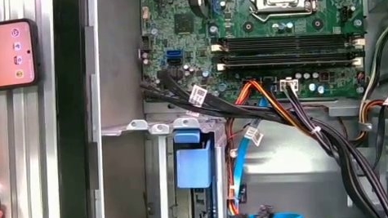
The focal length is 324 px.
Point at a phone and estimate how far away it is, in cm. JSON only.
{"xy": [2, 56], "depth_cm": 37.8}
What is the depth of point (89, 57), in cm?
21.0
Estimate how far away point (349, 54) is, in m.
0.338
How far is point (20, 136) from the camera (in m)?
0.391
